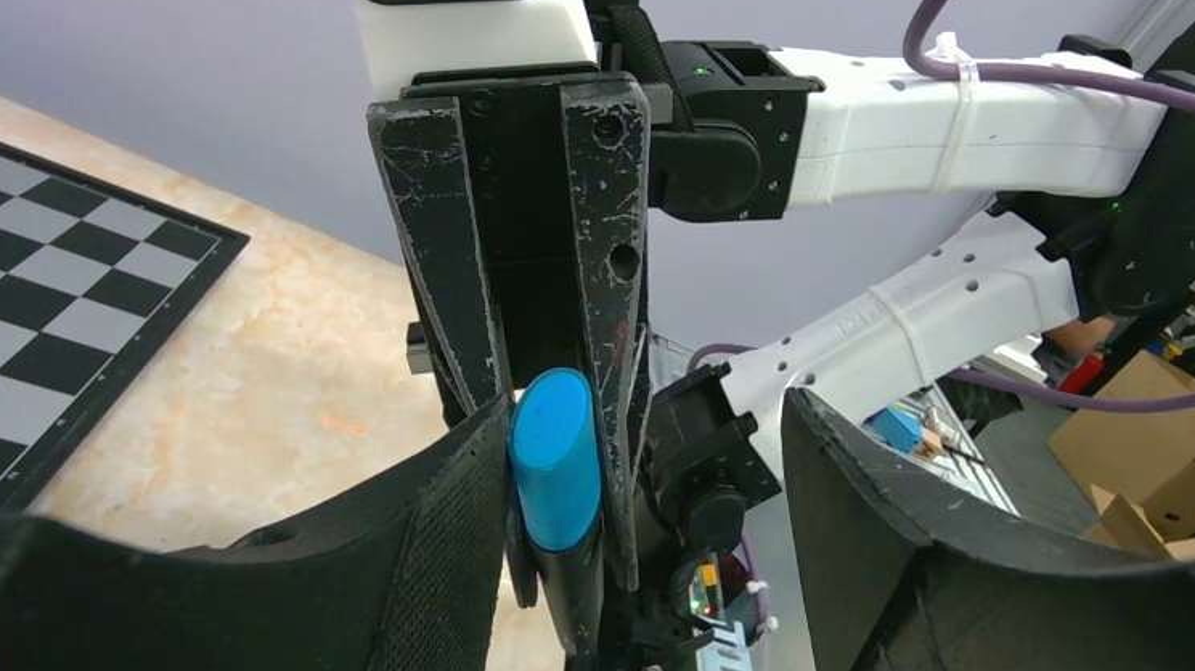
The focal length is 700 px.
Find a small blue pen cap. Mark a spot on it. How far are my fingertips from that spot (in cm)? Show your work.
Where the fingertips would meet: at (653, 405), depth ≈ 14.9 cm
Small blue pen cap: at (554, 459), depth ≈ 13.4 cm
Ahead = object depth - fingertip depth = 13.4 - 14.9 = -1.5 cm
Right of the fingertips ≈ -1.9 cm
Down from the fingertips ≈ 0.9 cm
Total distance = √(ahead² + right² + down²) = √((-1.5)² + (-1.9)² + 0.9²) = 2.6 cm
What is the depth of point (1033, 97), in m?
0.302
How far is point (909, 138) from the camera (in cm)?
29.7
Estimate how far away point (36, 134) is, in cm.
52.1
